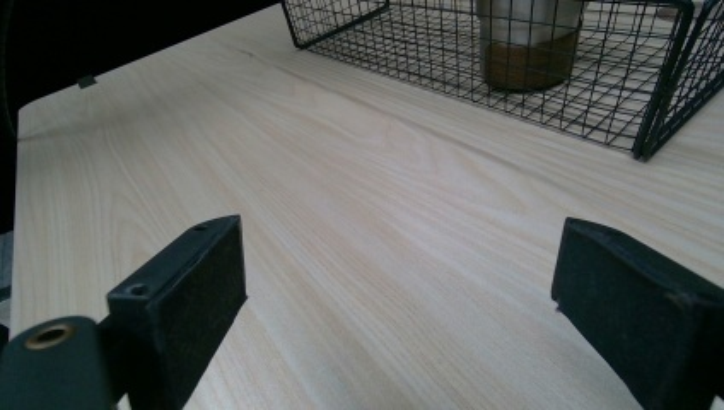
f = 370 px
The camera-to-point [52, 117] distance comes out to 0.442 meters.
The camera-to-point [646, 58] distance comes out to 0.267 meters.
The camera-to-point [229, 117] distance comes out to 0.338 meters.
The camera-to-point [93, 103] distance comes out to 0.446 meters.
